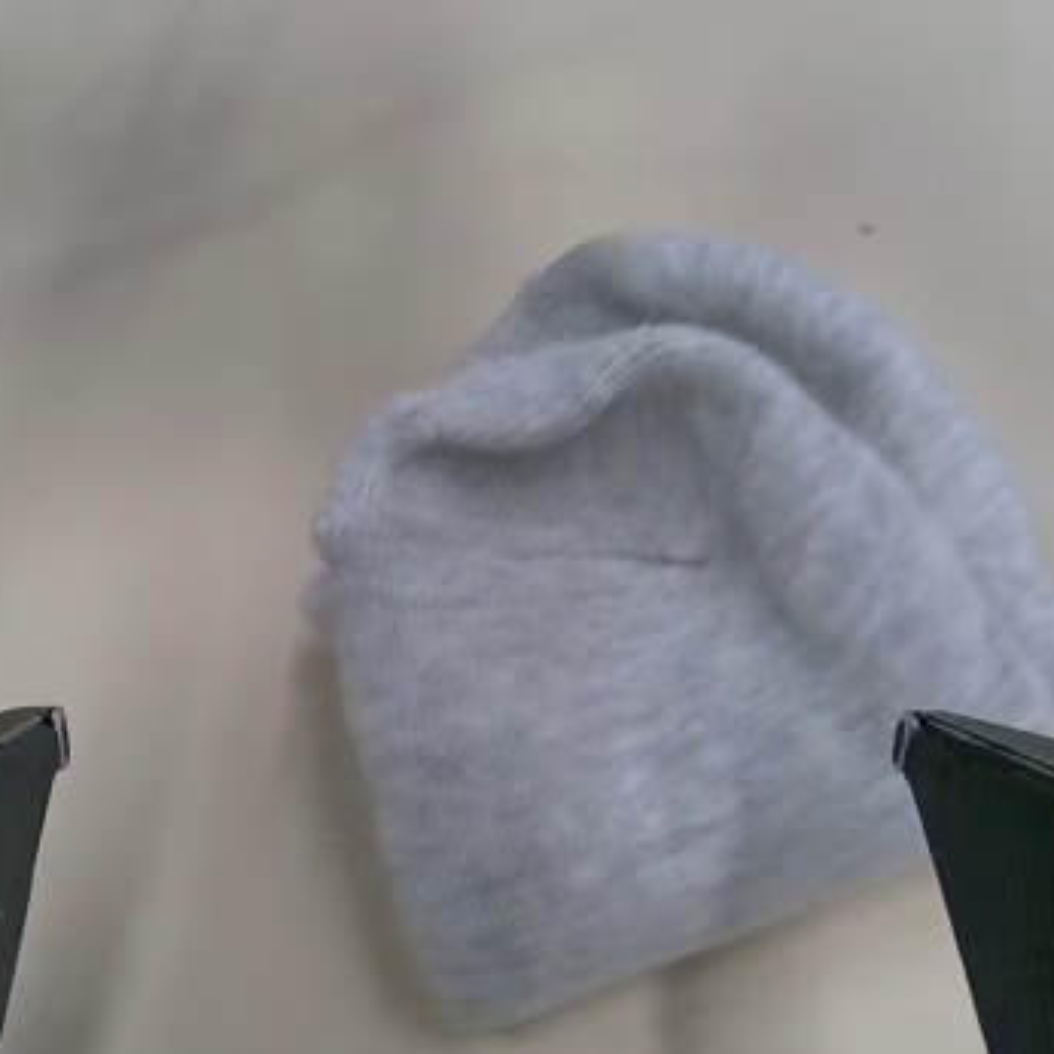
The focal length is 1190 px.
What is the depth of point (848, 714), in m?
0.140
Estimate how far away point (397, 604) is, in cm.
15.5
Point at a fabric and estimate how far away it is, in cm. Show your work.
Location: (650, 571)
Edge pixels: (349, 718), (992, 456)
Size in pixels = sqrt((992 - 349)^2 + (718 - 456)^2) = 694 px
Actual size: about 9.2 cm
Depth = focal length * actual size / size in pixels = 1190 * 9.2 / 694 = 15.8 cm
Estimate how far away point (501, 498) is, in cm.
15.8
